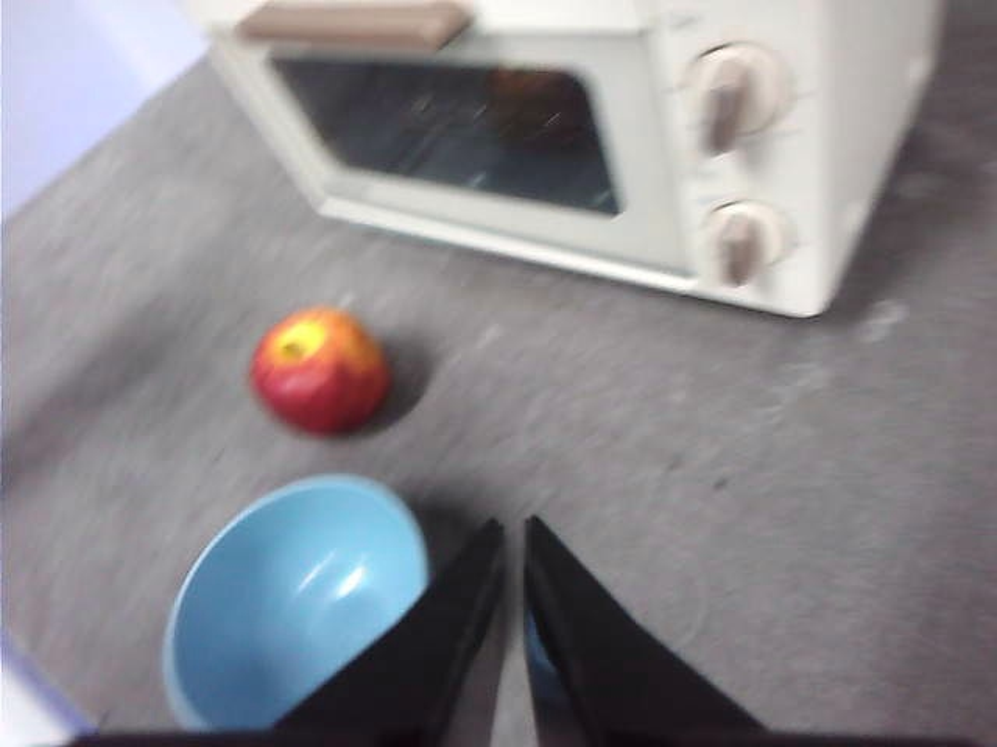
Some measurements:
(1) Should the operator aim the camera further left or right to push the apple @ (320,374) out of the frame sooner?
Solution: Right
(2) In a left-to-right mirrored copy of this picture, which half holds the apple: left or right?
Solution: Right
(3) To push the bowl @ (317,568) off the farther of the photo's left and right edges, which side of it do I poke, left or right?
Solution: Left
